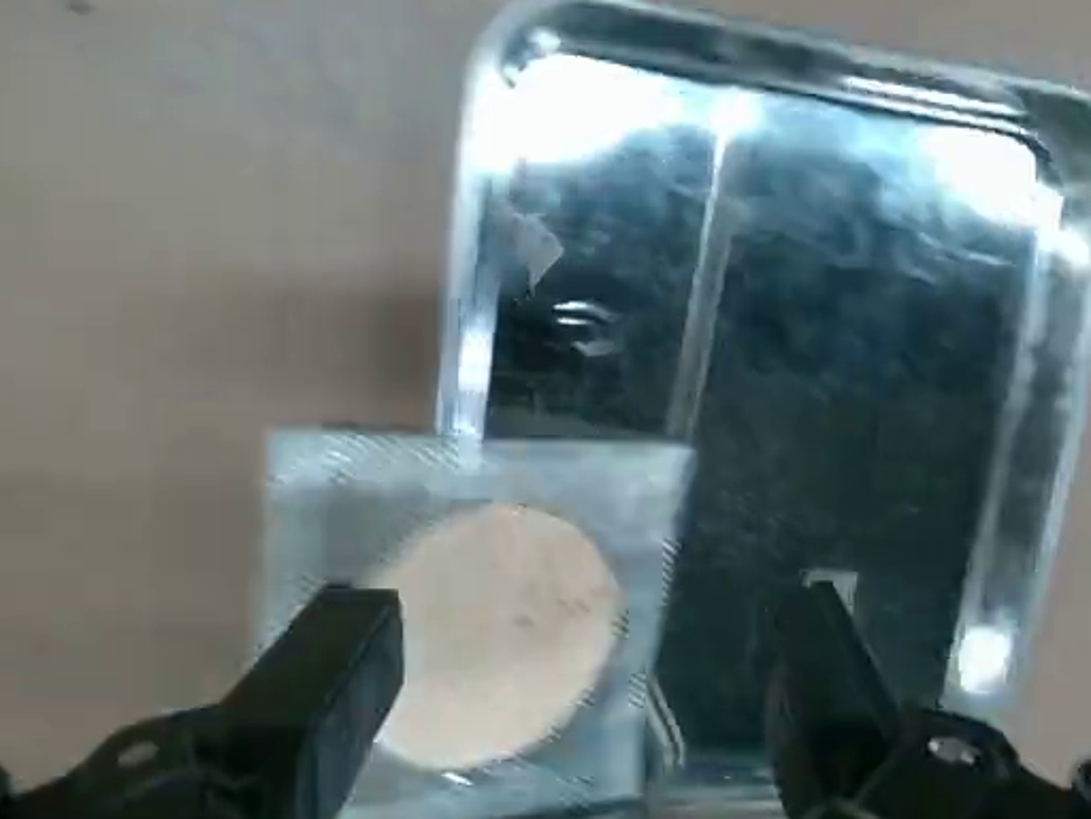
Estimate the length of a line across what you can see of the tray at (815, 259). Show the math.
Real size ≈ 24.3 cm
Edge pixels: (670, 767), (820, 38)
Size in pixels = √((820 - 670)² + (767 - 38)²) = 744 px
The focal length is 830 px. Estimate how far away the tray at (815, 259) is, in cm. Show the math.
Distance from the camera = focal length × real size / size in pixels = 830 × 24.3 / 744 = 27.1 cm
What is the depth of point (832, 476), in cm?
28.0
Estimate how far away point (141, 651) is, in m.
0.24
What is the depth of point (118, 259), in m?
0.23
